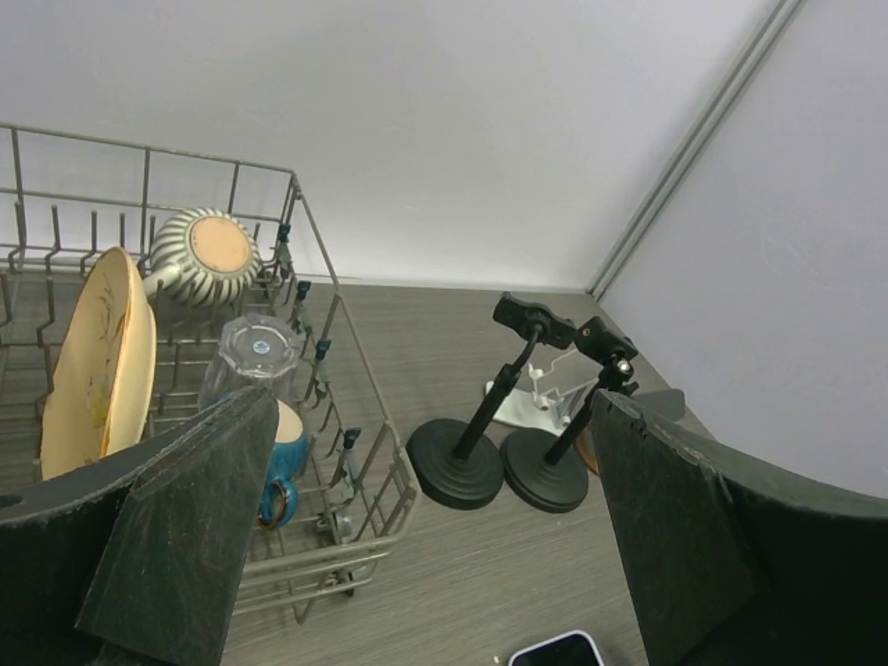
**Question:** Check the distance from my fingertips to the phone @ (575, 641). I need it in centimetres. Round it.
**Answer:** Estimated at 43cm.

**Question:** Along the approach direction, how far must the gripper still advance to reach the black stand @ (458, 464) in centimetres? Round it.
**Answer:** 18cm in the pointing direction.

